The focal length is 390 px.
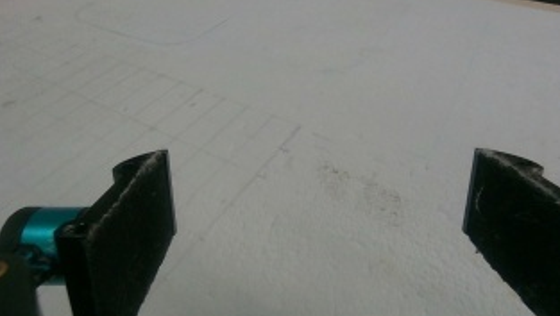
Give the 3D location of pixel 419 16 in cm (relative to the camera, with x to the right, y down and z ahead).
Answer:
(12.5, -12.6, 34.6)

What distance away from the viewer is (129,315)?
0.246 ft

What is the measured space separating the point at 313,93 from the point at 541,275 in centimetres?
20.0

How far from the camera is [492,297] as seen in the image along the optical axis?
157 millimetres

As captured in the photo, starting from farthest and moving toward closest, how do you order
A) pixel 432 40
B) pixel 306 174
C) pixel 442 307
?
pixel 432 40 > pixel 306 174 > pixel 442 307

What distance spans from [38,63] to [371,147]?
261mm

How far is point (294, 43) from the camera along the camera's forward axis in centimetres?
31.4

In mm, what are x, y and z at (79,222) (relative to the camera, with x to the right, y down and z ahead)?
(-34, 11, 66)

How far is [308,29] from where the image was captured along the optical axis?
0.33 m

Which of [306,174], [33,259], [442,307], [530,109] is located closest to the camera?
[33,259]

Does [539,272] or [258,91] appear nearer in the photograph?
[539,272]

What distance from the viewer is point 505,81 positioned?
0.883 feet

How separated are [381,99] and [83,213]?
0.715ft

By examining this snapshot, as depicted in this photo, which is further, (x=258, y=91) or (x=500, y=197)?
(x=258, y=91)

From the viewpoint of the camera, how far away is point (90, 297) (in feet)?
0.21

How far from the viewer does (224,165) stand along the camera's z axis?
8.42 inches

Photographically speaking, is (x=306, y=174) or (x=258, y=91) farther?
(x=258, y=91)

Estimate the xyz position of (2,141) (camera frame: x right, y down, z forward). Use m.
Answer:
(-0.167, -0.010, 0.232)

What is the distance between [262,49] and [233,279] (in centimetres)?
19.9

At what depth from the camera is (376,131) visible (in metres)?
0.23

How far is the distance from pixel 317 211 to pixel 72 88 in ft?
0.65

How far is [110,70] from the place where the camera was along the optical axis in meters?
0.29

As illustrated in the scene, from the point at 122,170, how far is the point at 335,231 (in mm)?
118
